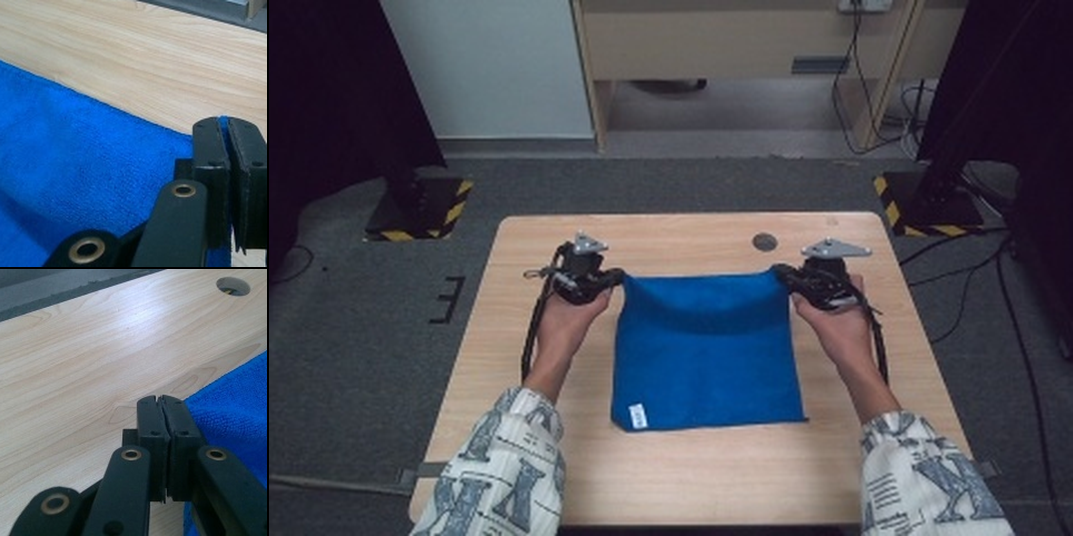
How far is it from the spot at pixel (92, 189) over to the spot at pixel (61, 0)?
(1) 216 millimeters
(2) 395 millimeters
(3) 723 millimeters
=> 2
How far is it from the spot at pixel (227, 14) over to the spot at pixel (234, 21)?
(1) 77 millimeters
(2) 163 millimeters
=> 1
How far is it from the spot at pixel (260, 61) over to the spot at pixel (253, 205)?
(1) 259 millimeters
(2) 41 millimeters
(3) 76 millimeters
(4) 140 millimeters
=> 1
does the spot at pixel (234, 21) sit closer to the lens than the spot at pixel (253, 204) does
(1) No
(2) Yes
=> 1
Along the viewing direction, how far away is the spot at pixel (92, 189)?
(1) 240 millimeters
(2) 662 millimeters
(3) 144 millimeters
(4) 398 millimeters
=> 3
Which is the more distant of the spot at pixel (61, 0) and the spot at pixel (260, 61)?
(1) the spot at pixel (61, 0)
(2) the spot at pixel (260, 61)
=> 1
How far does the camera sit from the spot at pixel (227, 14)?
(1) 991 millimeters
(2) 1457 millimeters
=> 2
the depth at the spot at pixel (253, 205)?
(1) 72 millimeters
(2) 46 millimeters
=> 1
